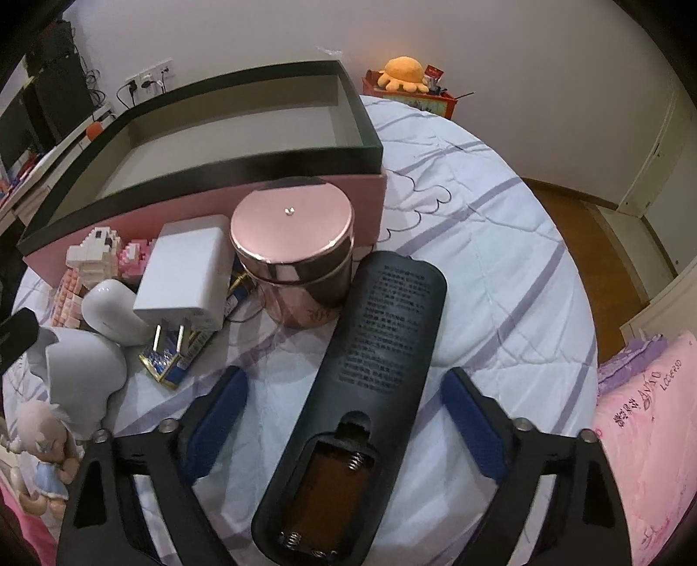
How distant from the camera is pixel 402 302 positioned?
107 mm

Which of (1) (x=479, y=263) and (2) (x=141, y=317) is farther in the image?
(1) (x=479, y=263)

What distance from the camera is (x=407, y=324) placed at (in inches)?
4.04

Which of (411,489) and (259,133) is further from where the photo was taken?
(259,133)

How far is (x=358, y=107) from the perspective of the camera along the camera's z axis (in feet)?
0.405

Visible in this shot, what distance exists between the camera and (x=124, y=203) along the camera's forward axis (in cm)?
9.2

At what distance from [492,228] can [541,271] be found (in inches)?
1.64

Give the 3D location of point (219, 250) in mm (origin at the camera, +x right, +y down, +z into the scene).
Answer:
(-51, -20, 101)

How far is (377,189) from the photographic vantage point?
0.108 metres

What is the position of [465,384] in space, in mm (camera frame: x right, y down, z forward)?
(45, 32, 88)

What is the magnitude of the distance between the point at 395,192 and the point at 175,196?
0.127m

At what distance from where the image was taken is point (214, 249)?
100 mm

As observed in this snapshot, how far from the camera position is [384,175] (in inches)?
4.09

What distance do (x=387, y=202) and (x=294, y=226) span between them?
90 mm

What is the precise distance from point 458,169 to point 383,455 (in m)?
0.197

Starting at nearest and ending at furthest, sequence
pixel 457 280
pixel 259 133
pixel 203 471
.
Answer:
pixel 203 471
pixel 457 280
pixel 259 133

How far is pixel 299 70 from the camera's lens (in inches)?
8.04

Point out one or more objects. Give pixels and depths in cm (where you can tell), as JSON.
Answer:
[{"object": "pink pillow", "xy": [644, 426]}, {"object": "blue-gold packet", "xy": [170, 361], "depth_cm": 9.4}, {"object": "black remote", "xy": [374, 348], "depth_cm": 9.7}, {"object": "rose-gold tin", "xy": [296, 257], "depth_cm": 7.8}, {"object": "white charger plug", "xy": [187, 274], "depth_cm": 9.2}]
